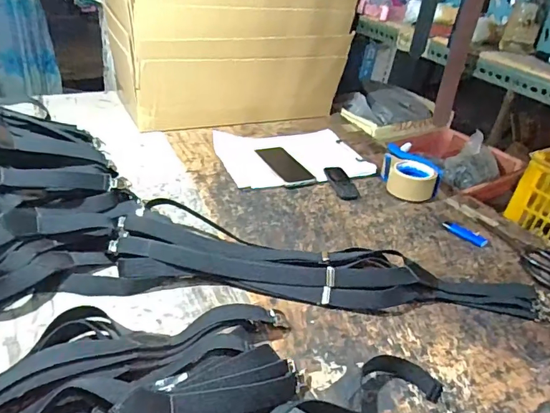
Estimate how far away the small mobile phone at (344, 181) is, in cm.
93.4
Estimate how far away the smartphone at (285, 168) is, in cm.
97.2
